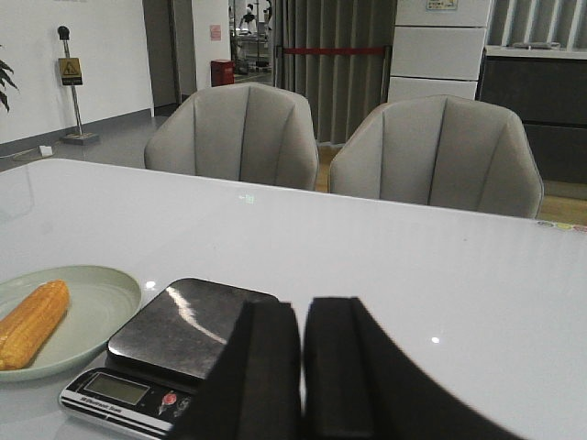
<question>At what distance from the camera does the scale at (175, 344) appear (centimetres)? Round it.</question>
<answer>43cm.</answer>
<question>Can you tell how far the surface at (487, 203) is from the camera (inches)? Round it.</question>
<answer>41in.</answer>
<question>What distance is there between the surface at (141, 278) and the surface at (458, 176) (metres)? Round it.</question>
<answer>0.81m.</answer>
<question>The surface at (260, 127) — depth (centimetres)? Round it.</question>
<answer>126cm.</answer>
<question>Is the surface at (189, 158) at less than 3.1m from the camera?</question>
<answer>Yes.</answer>
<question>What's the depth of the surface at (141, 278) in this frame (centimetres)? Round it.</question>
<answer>61cm.</answer>
